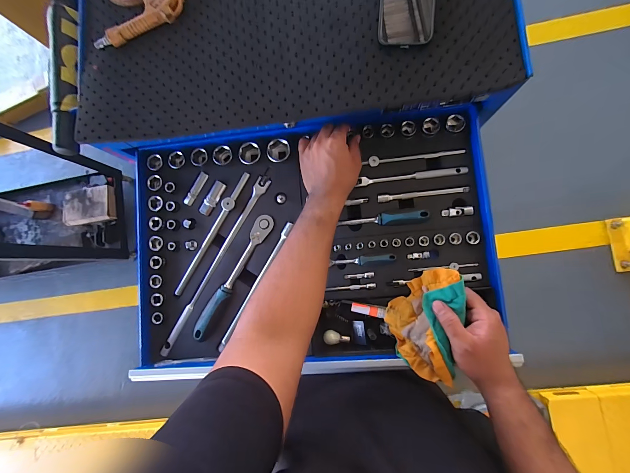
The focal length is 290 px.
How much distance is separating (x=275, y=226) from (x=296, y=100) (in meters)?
0.204

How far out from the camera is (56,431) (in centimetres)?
136.9

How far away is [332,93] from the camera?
422 millimetres

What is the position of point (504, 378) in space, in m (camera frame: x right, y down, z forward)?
(0.226, 0.169, 0.342)

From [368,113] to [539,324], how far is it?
6.336 ft

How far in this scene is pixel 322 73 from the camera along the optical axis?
1.406ft

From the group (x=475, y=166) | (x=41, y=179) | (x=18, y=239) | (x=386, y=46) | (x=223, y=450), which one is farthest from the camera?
(x=41, y=179)

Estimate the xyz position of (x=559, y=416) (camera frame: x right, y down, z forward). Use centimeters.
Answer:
(94.8, 69.7, 111.2)

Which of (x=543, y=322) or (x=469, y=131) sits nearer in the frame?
(x=469, y=131)

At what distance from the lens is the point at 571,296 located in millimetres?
1550

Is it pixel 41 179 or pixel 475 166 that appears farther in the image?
pixel 41 179

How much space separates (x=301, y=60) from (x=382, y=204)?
0.842ft

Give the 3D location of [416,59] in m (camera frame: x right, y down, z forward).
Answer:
(0.147, -0.256, 0.415)

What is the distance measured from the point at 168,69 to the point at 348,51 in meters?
0.291

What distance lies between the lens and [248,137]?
51.3 cm

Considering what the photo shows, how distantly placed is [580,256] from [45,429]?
9.075 feet

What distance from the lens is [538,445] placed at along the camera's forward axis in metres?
0.313

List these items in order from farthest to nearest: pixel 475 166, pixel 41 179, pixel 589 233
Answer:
pixel 41 179, pixel 589 233, pixel 475 166

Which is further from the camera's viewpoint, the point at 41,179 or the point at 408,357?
the point at 41,179

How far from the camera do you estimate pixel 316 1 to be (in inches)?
17.46

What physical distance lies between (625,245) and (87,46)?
6.199ft

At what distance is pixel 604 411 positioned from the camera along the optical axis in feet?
3.452

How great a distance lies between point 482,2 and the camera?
0.409 meters
